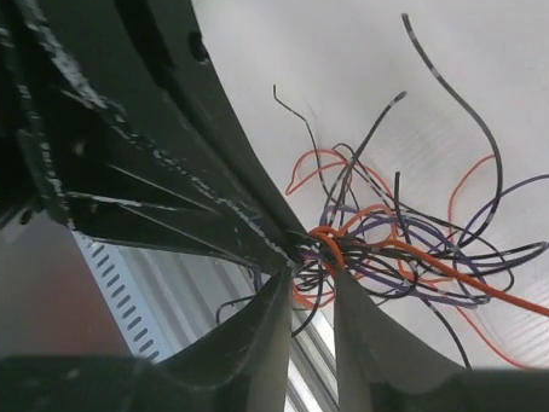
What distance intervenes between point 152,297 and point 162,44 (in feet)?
1.036

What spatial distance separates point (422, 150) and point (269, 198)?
204mm

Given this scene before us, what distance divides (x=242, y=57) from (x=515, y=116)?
21.9 centimetres

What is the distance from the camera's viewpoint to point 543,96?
29.4 cm

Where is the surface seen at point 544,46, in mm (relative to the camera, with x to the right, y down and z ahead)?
(176, -104, 297)

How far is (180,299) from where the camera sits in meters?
0.397

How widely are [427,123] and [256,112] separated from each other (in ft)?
0.449

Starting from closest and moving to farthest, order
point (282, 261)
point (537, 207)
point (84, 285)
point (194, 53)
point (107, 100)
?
point (107, 100) < point (194, 53) < point (282, 261) < point (537, 207) < point (84, 285)

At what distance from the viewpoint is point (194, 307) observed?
0.391 m

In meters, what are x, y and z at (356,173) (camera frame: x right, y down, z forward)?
(0.060, -0.024, 0.344)

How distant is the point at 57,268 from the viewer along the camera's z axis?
46.4 cm

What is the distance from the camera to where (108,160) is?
152 mm

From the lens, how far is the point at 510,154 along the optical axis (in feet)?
0.980

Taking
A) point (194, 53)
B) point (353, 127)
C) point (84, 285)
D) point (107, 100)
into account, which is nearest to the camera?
point (107, 100)

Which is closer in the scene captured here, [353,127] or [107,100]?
[107,100]

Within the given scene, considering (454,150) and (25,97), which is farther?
(454,150)

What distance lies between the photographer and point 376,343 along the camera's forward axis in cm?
8.6

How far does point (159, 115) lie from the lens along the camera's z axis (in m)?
0.127

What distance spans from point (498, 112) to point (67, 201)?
0.884 feet

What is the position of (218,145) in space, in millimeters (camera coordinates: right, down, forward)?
(-16, -18, 143)

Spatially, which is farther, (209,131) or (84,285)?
(84,285)

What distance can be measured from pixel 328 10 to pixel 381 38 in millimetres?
51

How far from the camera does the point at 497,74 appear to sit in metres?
0.308
